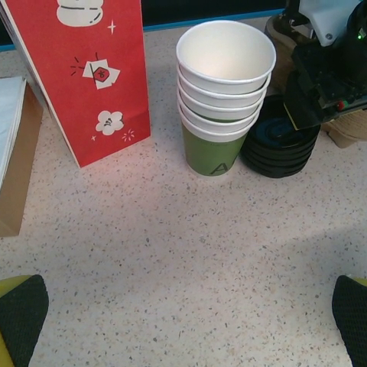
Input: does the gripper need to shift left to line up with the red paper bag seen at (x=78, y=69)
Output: Yes.
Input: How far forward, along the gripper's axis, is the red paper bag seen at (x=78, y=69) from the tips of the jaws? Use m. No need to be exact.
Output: Around 0.24 metres to go.
